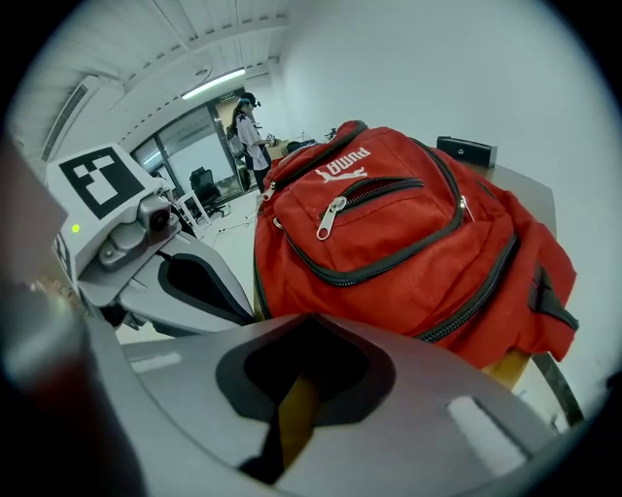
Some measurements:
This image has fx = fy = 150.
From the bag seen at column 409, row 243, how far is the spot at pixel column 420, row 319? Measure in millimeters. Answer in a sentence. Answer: A string stretched from the bag seen at column 409, row 243 to the spot at pixel column 420, row 319 would measure 67 mm.
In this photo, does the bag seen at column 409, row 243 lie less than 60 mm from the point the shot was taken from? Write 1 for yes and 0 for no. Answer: 0
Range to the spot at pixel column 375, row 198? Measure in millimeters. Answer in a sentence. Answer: The distance between the lens and the spot at pixel column 375, row 198 is 127 mm.
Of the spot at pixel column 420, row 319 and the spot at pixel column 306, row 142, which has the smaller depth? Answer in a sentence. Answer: Looking at the spot at pixel column 420, row 319 and the spot at pixel column 306, row 142, the camera sits closer to the spot at pixel column 420, row 319.
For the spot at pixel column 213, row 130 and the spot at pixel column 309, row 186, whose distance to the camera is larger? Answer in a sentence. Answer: From the camera's viewpoint, the farther of the spot at pixel column 213, row 130 and the spot at pixel column 309, row 186 is the spot at pixel column 213, row 130.
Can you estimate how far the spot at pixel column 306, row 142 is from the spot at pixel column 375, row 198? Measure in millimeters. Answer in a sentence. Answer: In the real scene, the spot at pixel column 375, row 198 and the spot at pixel column 306, row 142 are separated by 2737 mm, point to point.
